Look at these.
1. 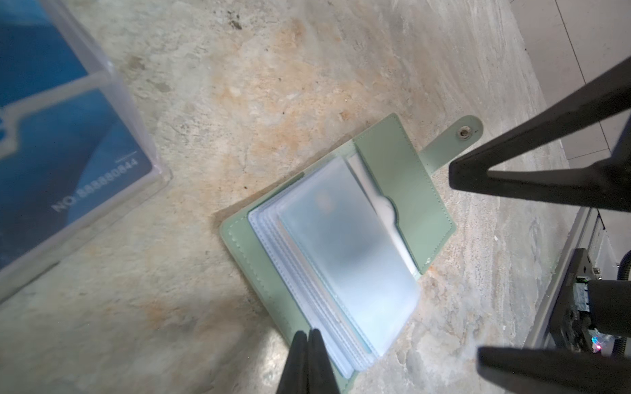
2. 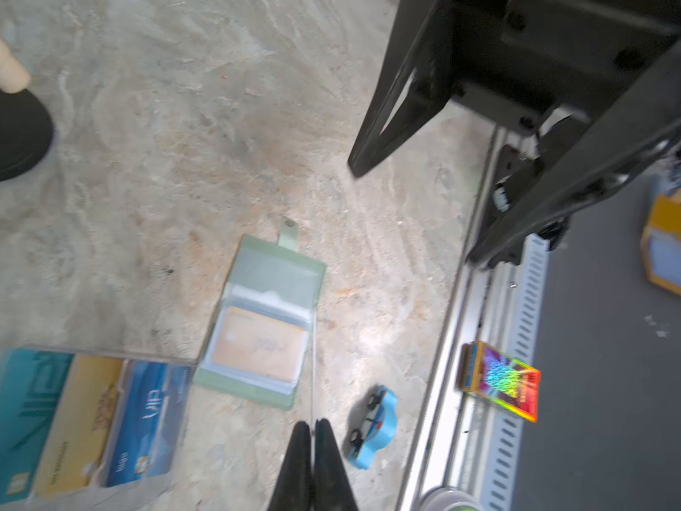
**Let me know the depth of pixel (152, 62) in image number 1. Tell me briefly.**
Looks like 108 millimeters.

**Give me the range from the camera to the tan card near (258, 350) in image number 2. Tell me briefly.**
Close to 283 millimeters.

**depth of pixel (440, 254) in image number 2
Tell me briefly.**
That's 423 millimeters.

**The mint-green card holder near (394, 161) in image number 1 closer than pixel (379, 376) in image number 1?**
No.

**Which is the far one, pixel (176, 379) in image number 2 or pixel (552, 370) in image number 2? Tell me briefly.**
It would be pixel (552, 370) in image number 2.

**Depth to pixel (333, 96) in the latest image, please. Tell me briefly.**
About 446 millimeters.

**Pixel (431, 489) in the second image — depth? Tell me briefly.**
314 millimeters.

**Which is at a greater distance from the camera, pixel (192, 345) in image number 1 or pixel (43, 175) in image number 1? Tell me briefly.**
That's pixel (192, 345) in image number 1.

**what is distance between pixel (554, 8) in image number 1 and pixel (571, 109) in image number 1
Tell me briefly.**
Straight line: 633 millimeters.

